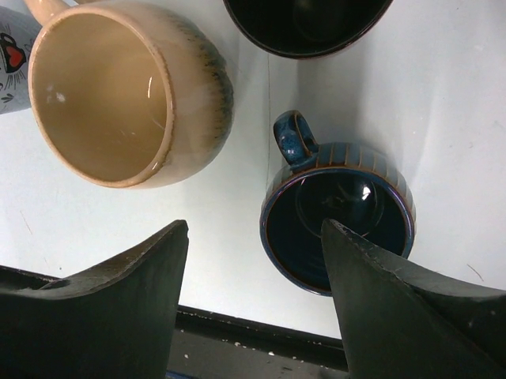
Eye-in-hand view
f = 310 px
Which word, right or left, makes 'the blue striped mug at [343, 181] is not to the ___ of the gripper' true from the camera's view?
left
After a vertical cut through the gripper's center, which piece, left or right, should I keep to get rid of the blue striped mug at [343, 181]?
left
